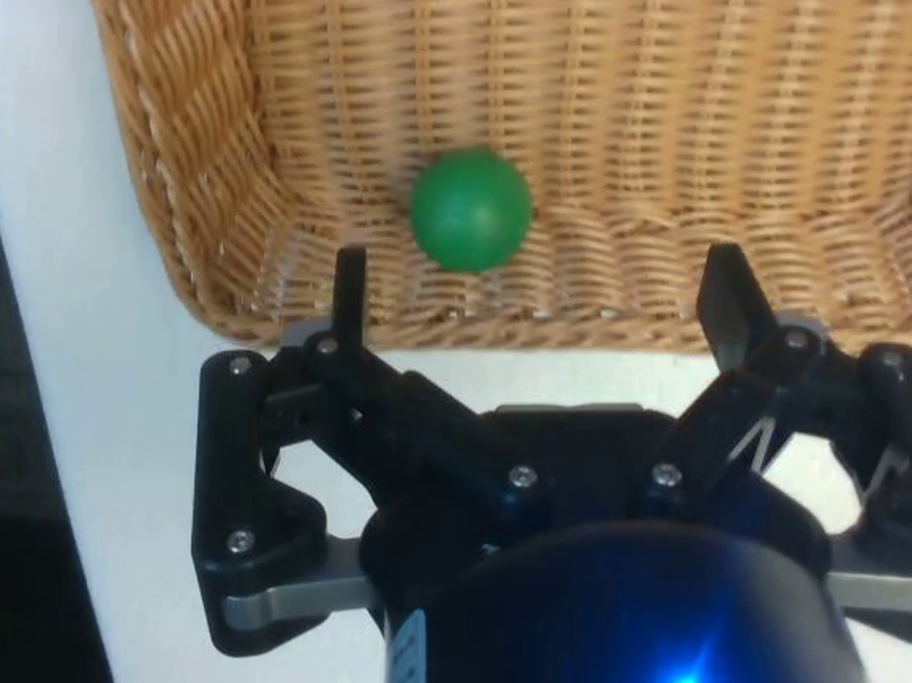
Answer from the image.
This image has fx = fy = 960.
I want to know how far the ball is from the camera. A rough figure will do. 33 centimetres.
How wide does the hand have to open to take the ball? A rough figure will do. 4 centimetres.
